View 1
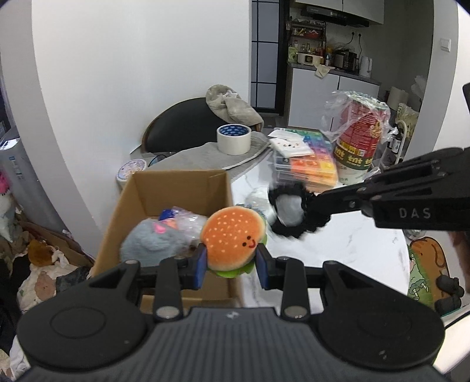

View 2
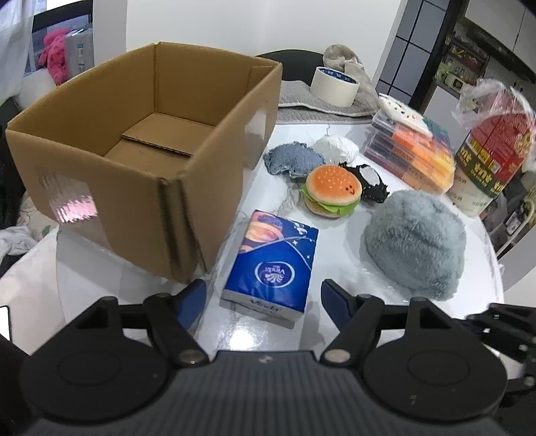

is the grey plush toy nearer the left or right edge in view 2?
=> Right.
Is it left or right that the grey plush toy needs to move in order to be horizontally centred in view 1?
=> Right.
